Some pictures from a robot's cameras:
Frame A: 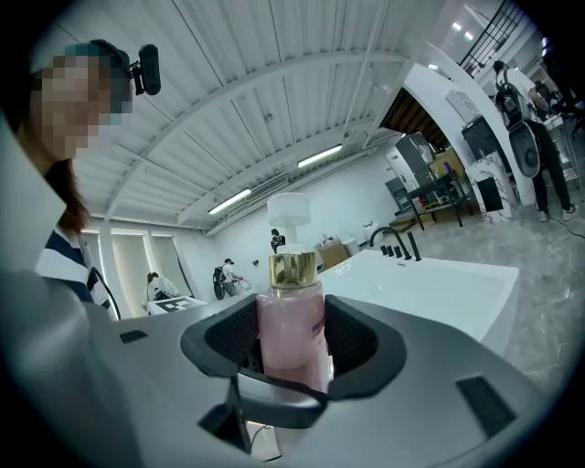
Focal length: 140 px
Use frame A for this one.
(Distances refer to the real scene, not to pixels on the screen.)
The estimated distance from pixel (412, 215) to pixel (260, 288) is 478 cm.
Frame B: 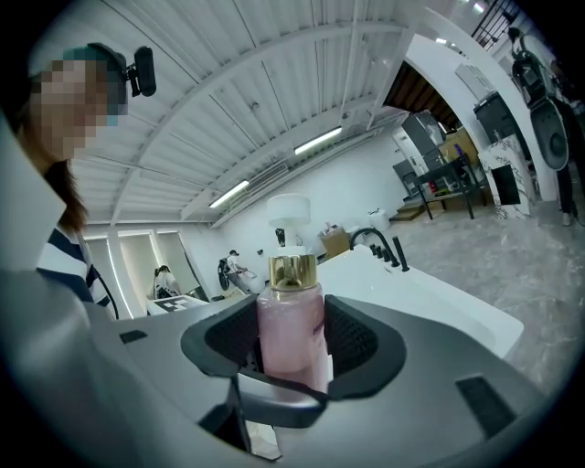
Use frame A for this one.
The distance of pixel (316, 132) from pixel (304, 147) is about 44 cm.
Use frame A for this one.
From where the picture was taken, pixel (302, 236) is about 400 cm away.
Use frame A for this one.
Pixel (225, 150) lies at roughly 195 cm from the camera.
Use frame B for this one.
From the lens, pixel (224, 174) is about 264 cm away.
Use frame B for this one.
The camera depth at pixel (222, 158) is 222 cm.
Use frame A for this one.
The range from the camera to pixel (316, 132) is 254 cm.
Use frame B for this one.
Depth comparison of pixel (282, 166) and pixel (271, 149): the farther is pixel (282, 166).
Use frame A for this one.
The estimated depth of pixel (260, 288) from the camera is 400 cm.
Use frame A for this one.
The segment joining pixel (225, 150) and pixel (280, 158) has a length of 109 cm.
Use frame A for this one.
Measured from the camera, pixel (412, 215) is 294 cm away.
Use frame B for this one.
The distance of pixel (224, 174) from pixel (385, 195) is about 419 cm.
